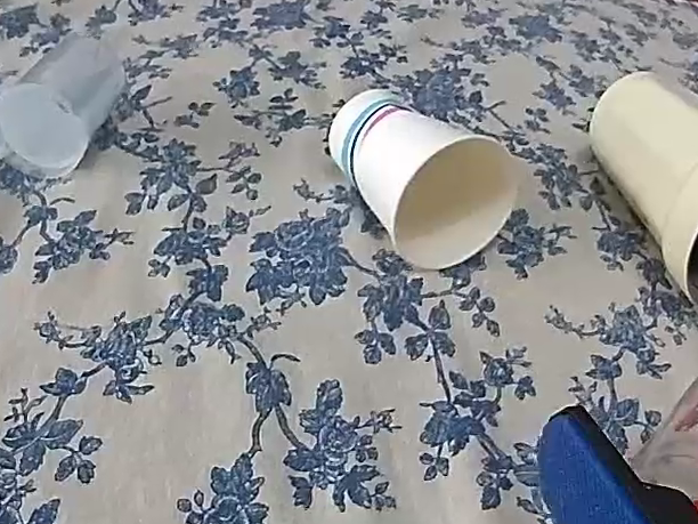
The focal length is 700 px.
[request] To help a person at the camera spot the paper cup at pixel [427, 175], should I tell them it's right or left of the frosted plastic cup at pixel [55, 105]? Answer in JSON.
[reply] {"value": "right"}
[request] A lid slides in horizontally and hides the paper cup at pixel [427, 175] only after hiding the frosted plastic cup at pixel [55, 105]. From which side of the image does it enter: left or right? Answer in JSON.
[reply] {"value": "left"}
